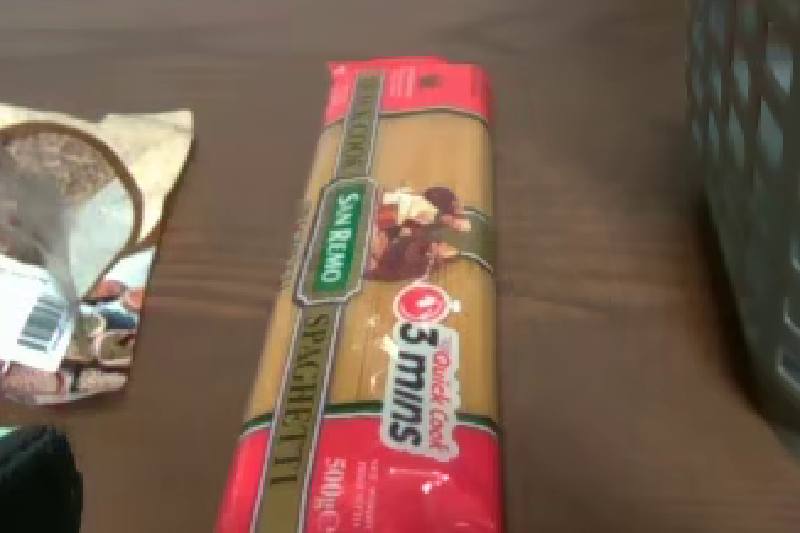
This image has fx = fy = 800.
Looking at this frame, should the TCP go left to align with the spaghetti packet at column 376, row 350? yep
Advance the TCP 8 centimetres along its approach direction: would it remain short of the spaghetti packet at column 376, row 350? yep
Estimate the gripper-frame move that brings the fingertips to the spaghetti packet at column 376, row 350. 2.7 centimetres to the left, 9.9 centimetres down and 15.3 centimetres forward
